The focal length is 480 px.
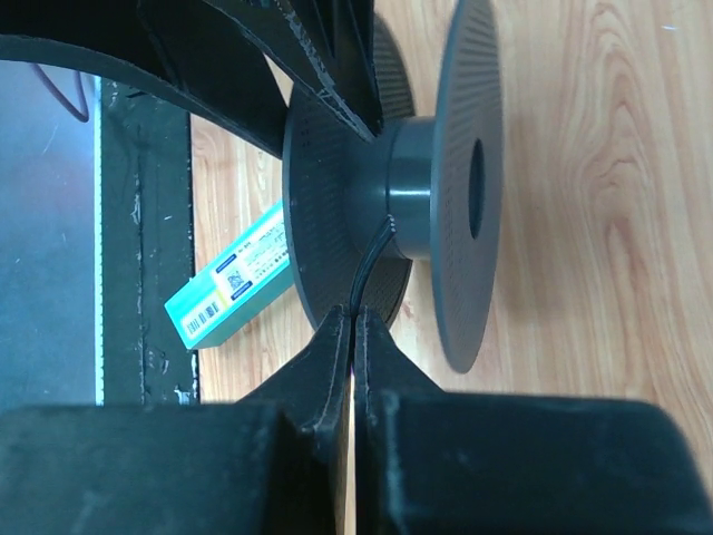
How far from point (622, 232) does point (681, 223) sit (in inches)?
1.36

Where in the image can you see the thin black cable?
(374,259)

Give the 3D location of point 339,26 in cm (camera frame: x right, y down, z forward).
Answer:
(-0.6, -7.9, 15.5)

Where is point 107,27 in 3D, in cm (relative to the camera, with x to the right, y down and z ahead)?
(-7.4, -7.1, 14.0)

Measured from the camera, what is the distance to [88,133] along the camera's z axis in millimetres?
526

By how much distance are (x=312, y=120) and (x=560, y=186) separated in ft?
0.708

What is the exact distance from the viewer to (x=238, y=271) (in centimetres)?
38.9

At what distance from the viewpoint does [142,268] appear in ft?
1.574

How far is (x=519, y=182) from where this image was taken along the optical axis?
35.2 centimetres

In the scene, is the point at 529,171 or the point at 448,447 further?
the point at 529,171

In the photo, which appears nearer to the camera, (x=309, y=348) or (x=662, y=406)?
(x=309, y=348)

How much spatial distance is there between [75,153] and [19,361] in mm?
246

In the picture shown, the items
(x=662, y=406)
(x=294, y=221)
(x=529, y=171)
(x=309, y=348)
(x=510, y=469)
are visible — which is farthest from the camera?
(x=529, y=171)

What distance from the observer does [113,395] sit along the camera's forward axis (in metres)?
0.477

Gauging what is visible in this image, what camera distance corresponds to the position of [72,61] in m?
0.141

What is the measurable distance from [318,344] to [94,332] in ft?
1.544

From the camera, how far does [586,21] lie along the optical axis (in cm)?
34.3

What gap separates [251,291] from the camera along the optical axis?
383 mm
